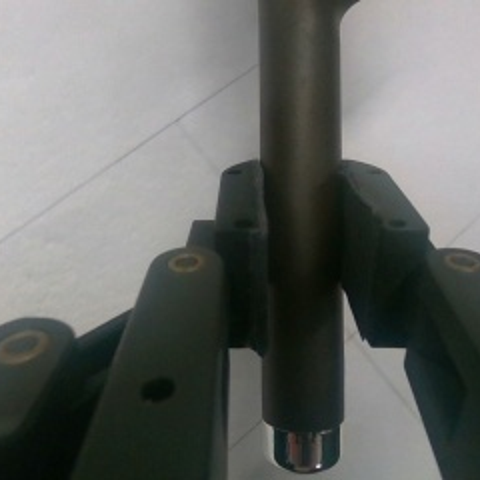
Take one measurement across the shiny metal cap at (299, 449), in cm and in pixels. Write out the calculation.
Physical span ≈ 1.7 cm
Edge pixels: (269, 448), (339, 452)
Span in pixels = √((339 − 269)² + (452 − 448)²) = 70 px
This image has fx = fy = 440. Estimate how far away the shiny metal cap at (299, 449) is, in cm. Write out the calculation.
Distance = focal length × physical span ÷ span in pixels = 440 × 1.7 ÷ 70 = 10.7 cm
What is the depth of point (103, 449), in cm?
4.7
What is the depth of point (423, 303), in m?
0.08
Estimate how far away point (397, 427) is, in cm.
14.3
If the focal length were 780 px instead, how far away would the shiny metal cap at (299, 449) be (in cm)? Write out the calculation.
Distance = focal length × physical span ÷ span in pixels = 780 × 1.7 ÷ 70 = 18.9 cm
